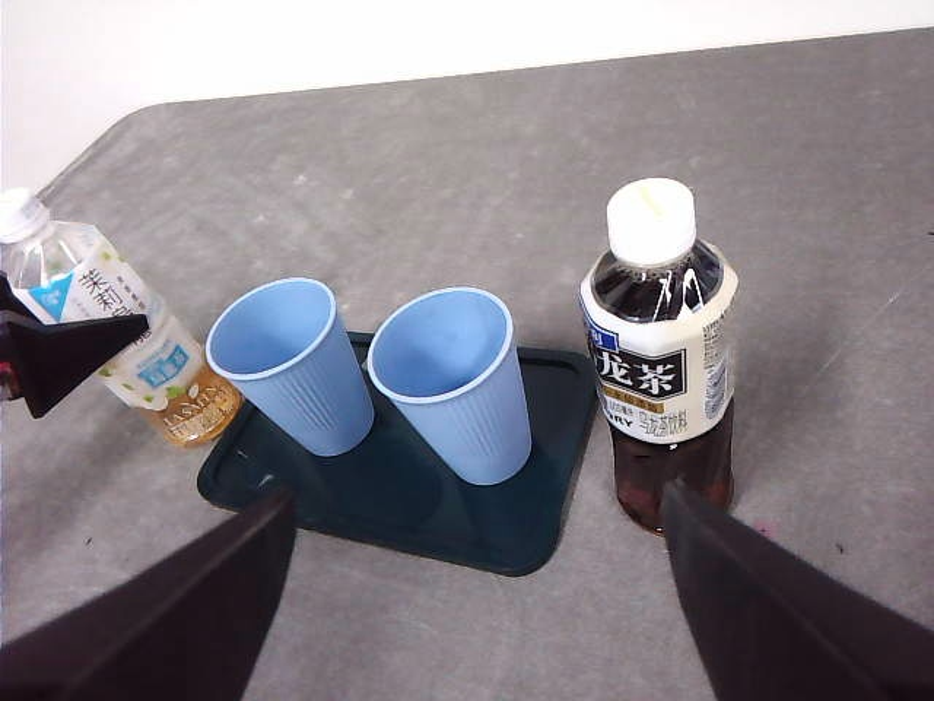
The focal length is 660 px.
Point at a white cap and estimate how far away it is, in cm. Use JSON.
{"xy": [650, 212], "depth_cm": 23.2}
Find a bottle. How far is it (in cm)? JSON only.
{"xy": [657, 295], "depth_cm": 24.4}
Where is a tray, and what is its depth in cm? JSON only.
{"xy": [387, 492], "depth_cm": 42.3}
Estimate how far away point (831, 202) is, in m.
0.498
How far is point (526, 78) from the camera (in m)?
0.740
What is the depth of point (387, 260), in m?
0.587
